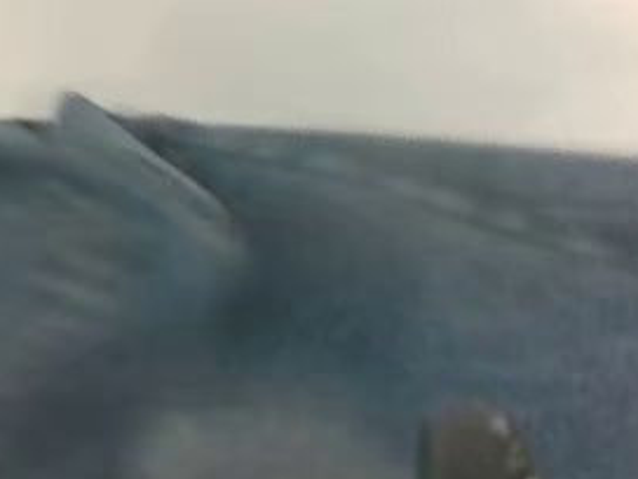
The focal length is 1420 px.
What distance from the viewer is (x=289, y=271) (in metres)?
0.366

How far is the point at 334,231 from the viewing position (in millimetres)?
361

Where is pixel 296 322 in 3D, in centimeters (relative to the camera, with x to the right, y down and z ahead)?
(-0.6, 2.1, 36.5)

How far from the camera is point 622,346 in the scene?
330mm

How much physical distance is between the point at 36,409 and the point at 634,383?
0.526 ft

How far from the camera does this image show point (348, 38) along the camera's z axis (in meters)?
0.351

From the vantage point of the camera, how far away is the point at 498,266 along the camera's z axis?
0.342m

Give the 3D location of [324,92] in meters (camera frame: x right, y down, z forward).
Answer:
(0.002, -0.037, 0.355)

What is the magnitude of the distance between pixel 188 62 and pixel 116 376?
0.086 m

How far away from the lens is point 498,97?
1.101 ft

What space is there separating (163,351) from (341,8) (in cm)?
10.2

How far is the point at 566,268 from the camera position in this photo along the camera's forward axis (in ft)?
1.095

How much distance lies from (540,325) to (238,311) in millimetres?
80

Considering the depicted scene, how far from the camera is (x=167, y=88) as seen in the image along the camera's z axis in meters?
0.374

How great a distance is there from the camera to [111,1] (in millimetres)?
380

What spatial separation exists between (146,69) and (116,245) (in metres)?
0.048

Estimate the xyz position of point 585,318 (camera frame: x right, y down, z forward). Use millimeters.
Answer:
(61, 18, 333)

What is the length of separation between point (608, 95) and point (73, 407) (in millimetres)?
165
